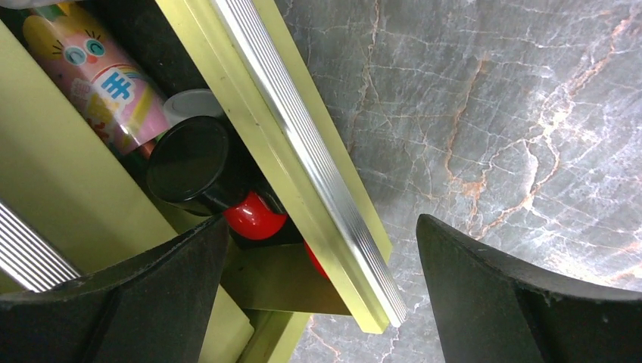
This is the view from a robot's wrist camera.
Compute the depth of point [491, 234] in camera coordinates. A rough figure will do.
187 mm

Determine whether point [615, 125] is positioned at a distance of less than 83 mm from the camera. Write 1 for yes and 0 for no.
0

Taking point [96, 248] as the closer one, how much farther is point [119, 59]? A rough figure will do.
36 mm

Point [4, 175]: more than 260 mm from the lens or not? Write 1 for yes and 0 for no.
0

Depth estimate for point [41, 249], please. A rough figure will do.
102 mm

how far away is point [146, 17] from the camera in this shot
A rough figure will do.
167 mm

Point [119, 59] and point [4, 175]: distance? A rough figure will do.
81 mm

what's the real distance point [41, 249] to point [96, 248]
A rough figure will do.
25 mm

